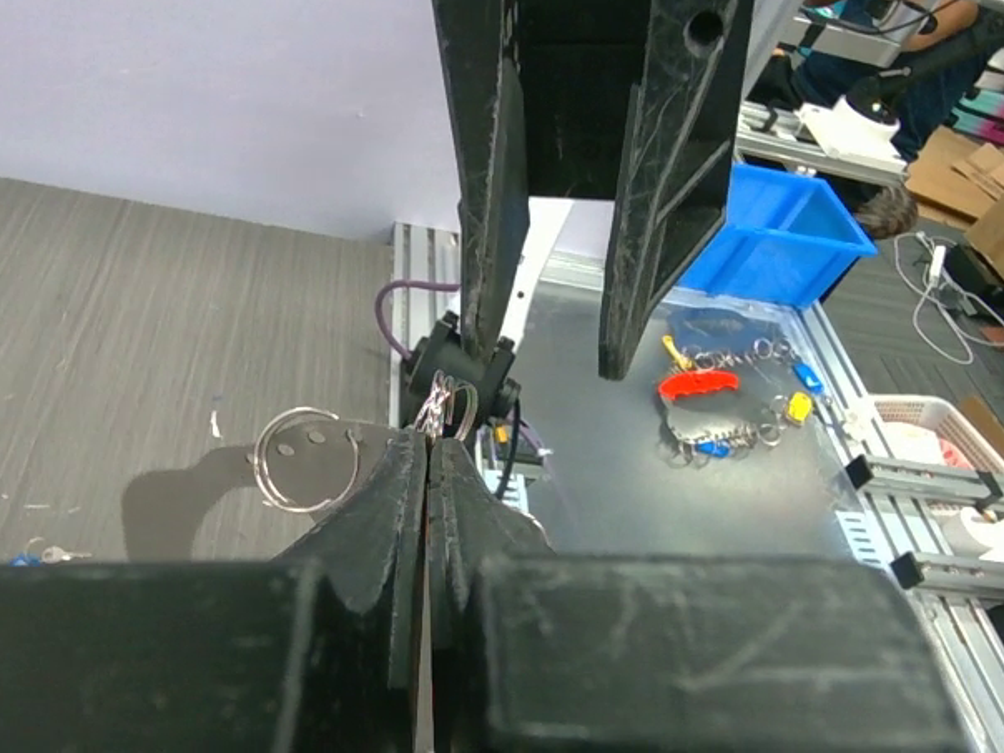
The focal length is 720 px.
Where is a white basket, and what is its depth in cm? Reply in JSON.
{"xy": [921, 411], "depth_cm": 168.1}
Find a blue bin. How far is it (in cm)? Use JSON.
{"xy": [790, 241], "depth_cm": 86.8}
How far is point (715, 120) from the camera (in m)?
0.19
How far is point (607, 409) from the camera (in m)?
0.75
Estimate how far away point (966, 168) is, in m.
3.43
